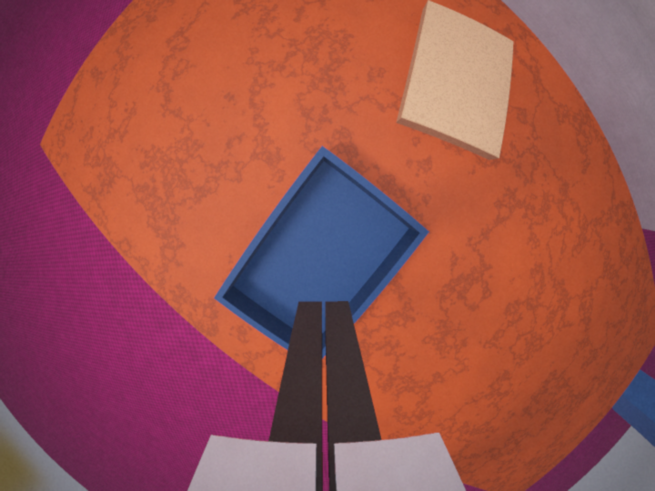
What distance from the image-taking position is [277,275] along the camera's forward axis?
0.885 ft

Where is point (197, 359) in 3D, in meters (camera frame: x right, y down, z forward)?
(-0.576, 0.507, 1.086)

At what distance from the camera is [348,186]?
0.836 feet

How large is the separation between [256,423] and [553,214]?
4.649ft

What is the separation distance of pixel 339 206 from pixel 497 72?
223mm

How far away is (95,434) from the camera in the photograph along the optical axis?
124.2 centimetres

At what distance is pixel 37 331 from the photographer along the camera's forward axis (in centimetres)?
108.9

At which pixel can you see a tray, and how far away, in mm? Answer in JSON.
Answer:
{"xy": [320, 249], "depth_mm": 265}

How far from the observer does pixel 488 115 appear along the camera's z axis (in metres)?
0.22

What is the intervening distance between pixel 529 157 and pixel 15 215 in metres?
2.29

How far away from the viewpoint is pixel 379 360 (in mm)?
291

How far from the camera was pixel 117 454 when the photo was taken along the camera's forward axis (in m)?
1.27

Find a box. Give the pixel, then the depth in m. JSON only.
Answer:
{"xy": [458, 82], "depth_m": 0.219}

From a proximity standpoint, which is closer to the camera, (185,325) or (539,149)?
(539,149)

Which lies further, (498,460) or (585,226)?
(498,460)

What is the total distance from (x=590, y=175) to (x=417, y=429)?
1.389 ft

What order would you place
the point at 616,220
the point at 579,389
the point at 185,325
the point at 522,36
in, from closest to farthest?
the point at 522,36 → the point at 616,220 → the point at 579,389 → the point at 185,325

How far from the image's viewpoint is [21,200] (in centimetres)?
93.7

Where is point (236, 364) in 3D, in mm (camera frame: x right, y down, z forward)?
(-392, 509, 1088)
